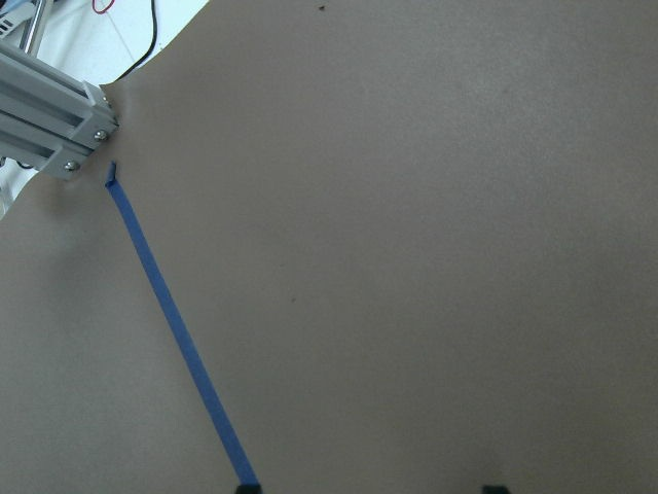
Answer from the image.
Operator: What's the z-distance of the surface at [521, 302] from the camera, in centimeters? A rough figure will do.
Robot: About 21 centimeters.
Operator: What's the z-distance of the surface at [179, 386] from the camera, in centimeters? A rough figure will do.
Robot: About 28 centimeters.
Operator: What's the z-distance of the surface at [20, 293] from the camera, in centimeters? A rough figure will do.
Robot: About 36 centimeters.
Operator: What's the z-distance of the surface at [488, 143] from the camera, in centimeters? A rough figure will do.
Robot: About 23 centimeters.
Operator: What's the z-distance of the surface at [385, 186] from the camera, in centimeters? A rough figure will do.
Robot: About 25 centimeters.
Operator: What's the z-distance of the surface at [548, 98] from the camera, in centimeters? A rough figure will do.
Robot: About 22 centimeters.
